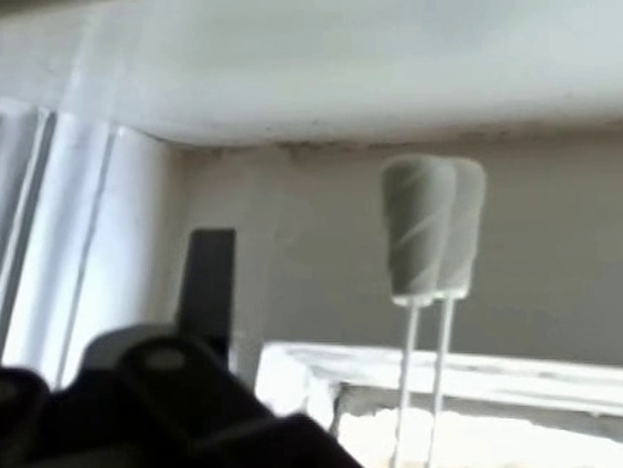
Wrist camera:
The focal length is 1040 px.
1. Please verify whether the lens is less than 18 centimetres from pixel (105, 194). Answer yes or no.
No.
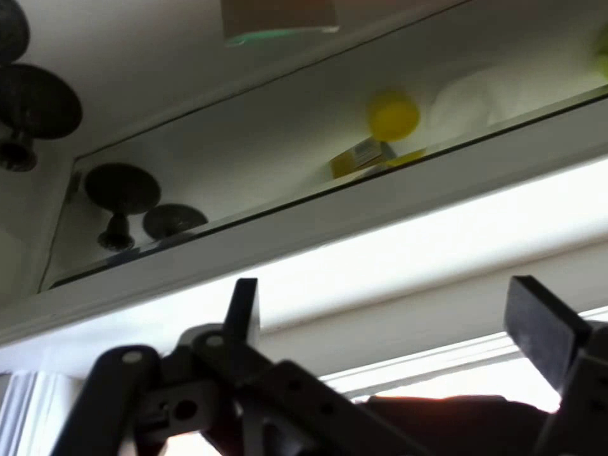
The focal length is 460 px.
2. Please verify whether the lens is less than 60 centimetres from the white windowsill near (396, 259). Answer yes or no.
Yes.
